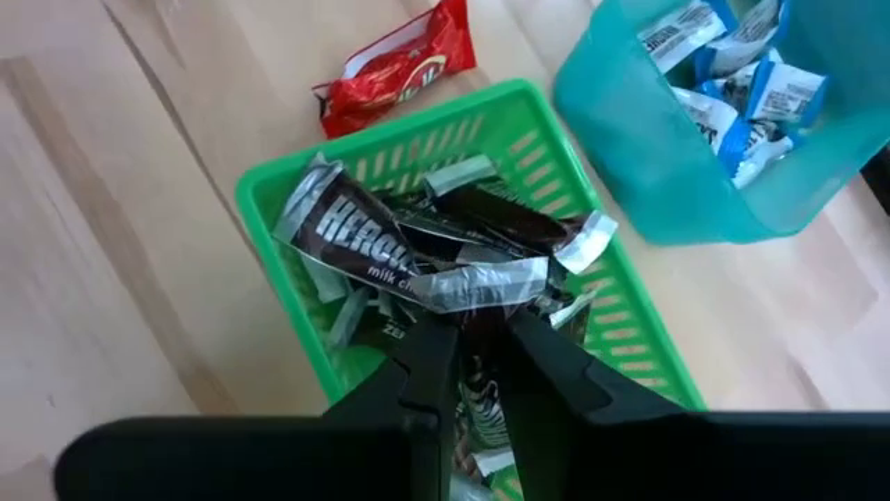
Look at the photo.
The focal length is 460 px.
[request] By how much should the gripper move forward to bring its tips level with the red candy located at (424, 50)? Answer in cm. Just the number.
[reply] 12.0
[request] Move the jaws to point at the green basket located at (495, 123): how far each way? Answer in cm. Just the number. Positive means left and down.
[reply] [-1.0, -3.9]
[request] How far forward is the green basket located at (495, 123), measured from the fingertips along where the gripper points? Answer in cm. Just the number.
[reply] 8.8
[request] In the end effector frame, what up/down move lines me up with the red candy located at (424, 50)? Answer in cm. Just the number. Use signs: + is down.
[reply] -6.7
[request] What direction, left or right, puts the gripper in line with the red candy located at (424, 50)?
[reply] left
